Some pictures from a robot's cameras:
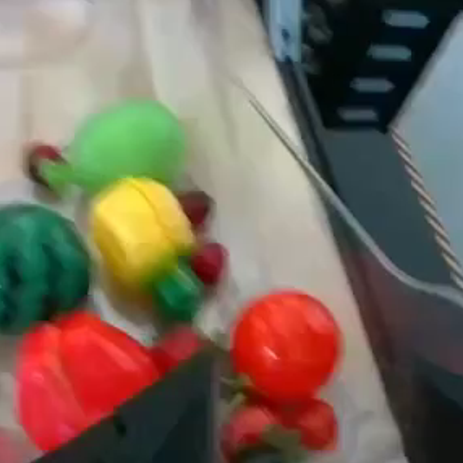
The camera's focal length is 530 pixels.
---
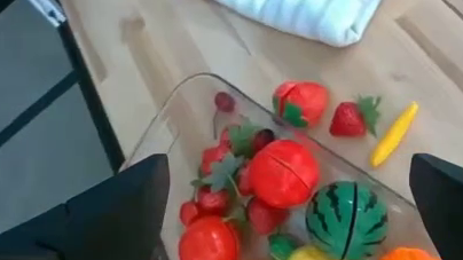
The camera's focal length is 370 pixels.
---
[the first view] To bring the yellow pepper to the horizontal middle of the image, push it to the right.
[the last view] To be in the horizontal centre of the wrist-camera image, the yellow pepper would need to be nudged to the left.
